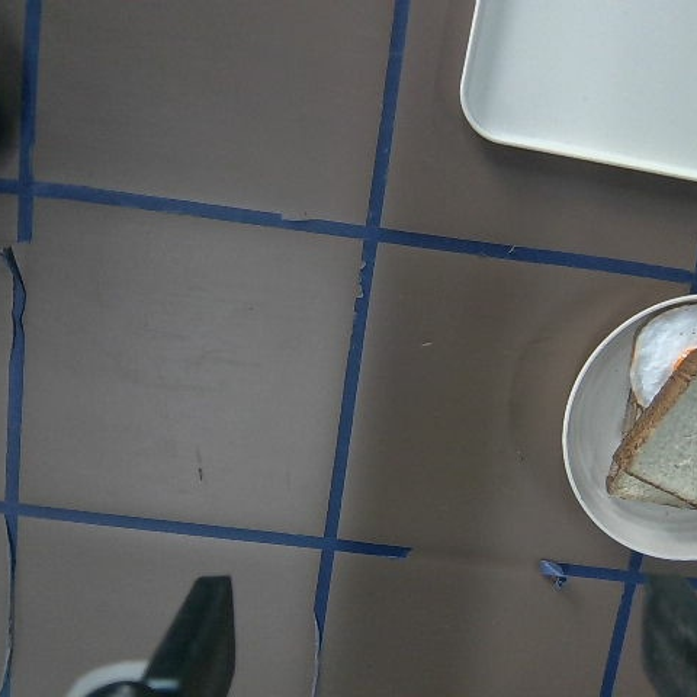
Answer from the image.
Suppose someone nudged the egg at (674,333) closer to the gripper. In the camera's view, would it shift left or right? left
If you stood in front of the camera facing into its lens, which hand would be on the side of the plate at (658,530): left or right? left
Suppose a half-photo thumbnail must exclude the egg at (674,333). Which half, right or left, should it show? left
